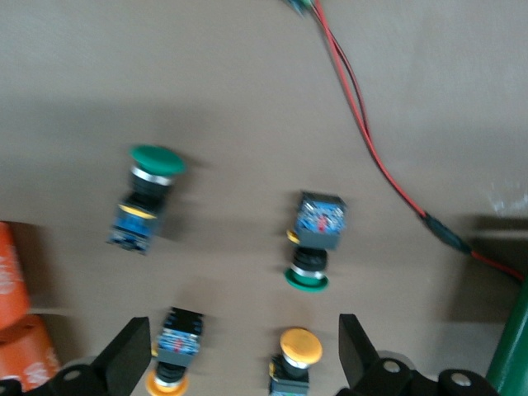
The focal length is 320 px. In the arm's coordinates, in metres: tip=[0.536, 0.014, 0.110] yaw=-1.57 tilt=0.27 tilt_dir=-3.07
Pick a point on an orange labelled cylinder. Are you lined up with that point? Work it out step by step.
Orange labelled cylinder: at (28, 358)
Going straight down, the gripper lands at: (251, 224)
Offset right in the picture: about -0.197 m
Offset up in the picture: about -0.105 m
Picture right, in the arm's axes = (cos(yaw), sin(yaw)) = (cos(-1.57), sin(-1.57)) = (0.001, -1.000)
Picture up, in the arm's axes = (-sin(yaw), cos(yaw)) = (1.000, 0.001)
Move = offset right * picture right + offset up * picture up = -0.197 * (0.001, -1.000) + (-0.105) * (1.000, 0.001) = (-0.105, 0.197) m
Target = tip + move = (0.536, 0.014) + (-0.105, 0.197) = (0.431, 0.211) m
Distance to move = sqrt((-0.105)^2 + 0.197^2) = 0.223 m
Lined up (within 0.02 m)? 0.223 >= 0.02, so no
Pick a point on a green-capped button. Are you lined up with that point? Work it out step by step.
Green-capped button: at (158, 161)
Going straight down, the gripper lands at: (251, 224)
Offset right in the picture: about -0.064 m
Offset up in the picture: about 0.064 m
Picture right, in the arm's axes = (cos(yaw), sin(yaw)) = (cos(-1.57), sin(-1.57)) = (0.001, -1.000)
Picture up, in the arm's axes = (-sin(yaw), cos(yaw)) = (1.000, 0.001)
Move = offset right * picture right + offset up * picture up = -0.064 * (0.001, -1.000) + 0.064 * (1.000, 0.001) = (0.064, 0.064) m
Target = tip + move = (0.536, 0.014) + (0.064, 0.064) = (0.600, 0.078) m
Distance to move = sqrt(0.064^2 + 0.064^2) = 0.091 m
Lined up (within 0.02 m)? 0.091 >= 0.02, so no
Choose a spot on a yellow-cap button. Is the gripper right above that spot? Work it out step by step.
Yellow-cap button: at (301, 346)
Going straight down, the gripper lands at: (251, 224)
Offset right in the picture: about 0.043 m
Offset up in the picture: about -0.114 m
Picture right, in the arm's axes = (cos(yaw), sin(yaw)) = (cos(-1.57), sin(-1.57)) = (0.001, -1.000)
Picture up, in the arm's axes = (-sin(yaw), cos(yaw)) = (1.000, 0.001)
Move = offset right * picture right + offset up * picture up = 0.043 * (0.001, -1.000) + (-0.114) * (1.000, 0.001) = (-0.114, -0.043) m
Target = tip + move = (0.536, 0.014) + (-0.114, -0.043) = (0.422, -0.029) m
Distance to move = sqrt((-0.114)^2 + (-0.043)^2) = 0.122 m
Lined up (within 0.02 m)? 0.122 >= 0.02, so no
